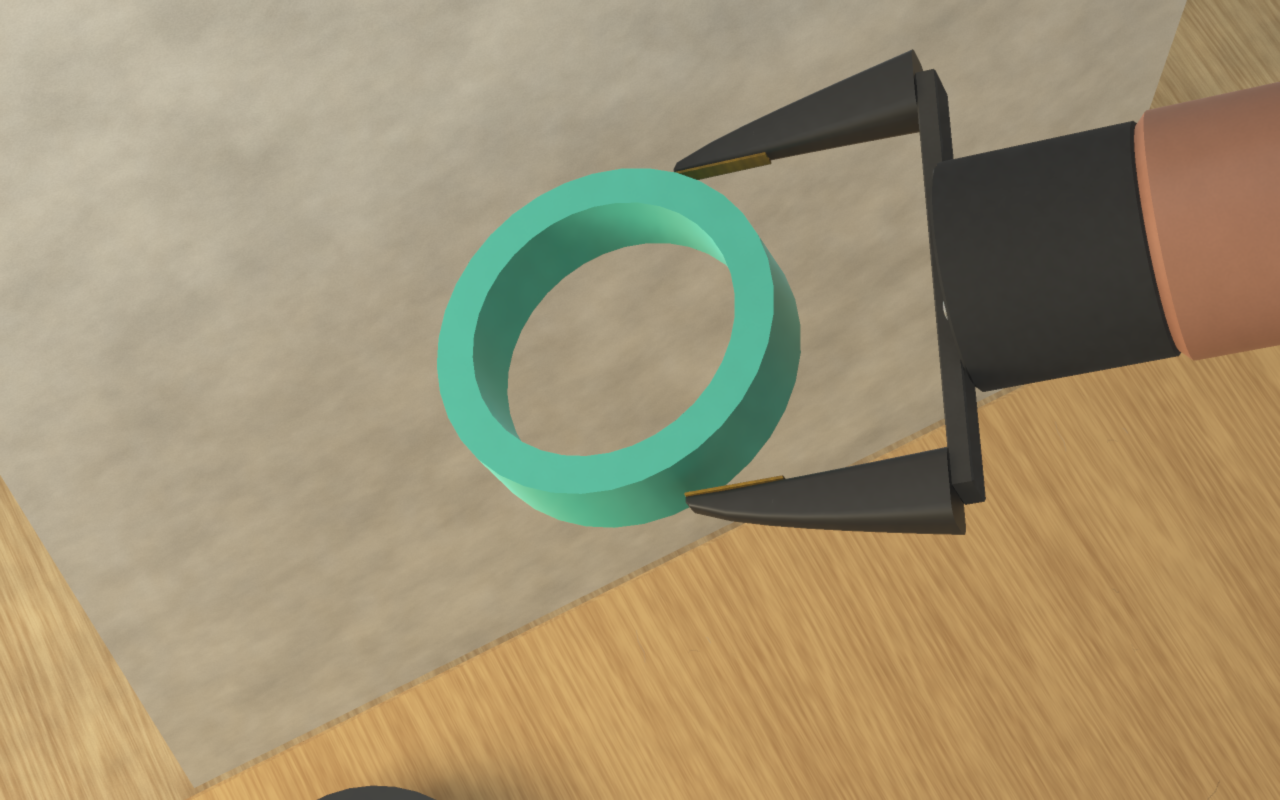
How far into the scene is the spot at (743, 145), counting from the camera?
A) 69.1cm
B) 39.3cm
A)

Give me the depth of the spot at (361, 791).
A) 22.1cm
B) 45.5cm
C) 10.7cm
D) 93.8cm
D)

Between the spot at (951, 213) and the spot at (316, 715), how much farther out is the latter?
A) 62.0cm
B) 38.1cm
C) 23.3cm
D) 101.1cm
D)

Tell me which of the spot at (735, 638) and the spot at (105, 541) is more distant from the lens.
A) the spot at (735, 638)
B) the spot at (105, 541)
B)

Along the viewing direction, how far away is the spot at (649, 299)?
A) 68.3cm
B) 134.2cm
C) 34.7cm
B)

